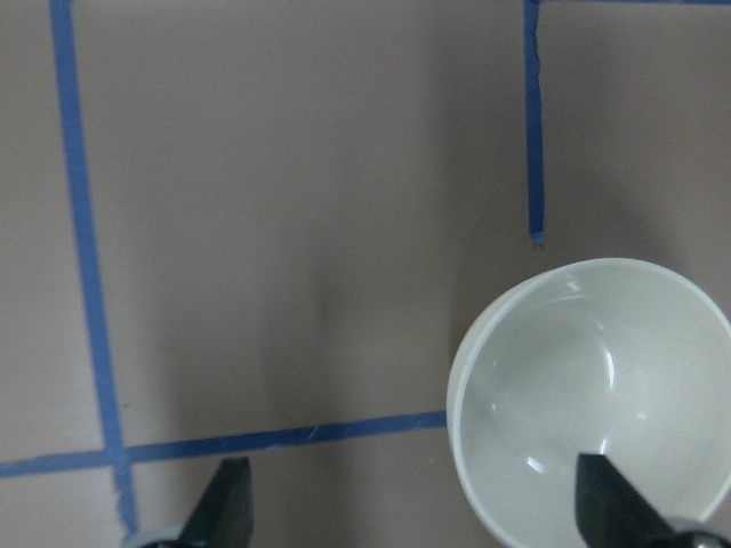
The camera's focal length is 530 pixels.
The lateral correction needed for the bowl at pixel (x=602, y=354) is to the right.
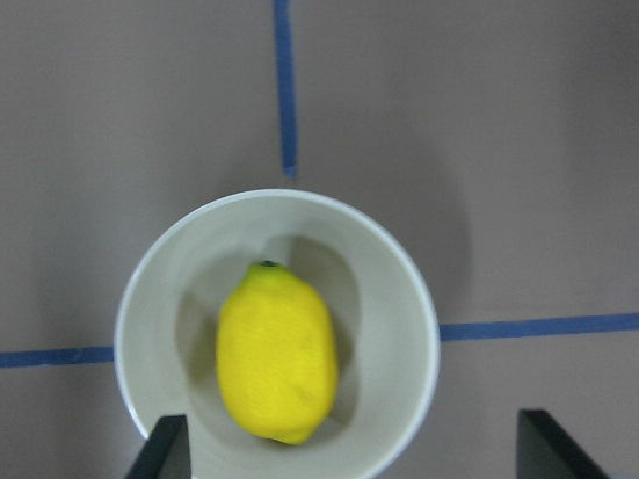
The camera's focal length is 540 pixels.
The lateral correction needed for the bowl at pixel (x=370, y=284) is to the right.
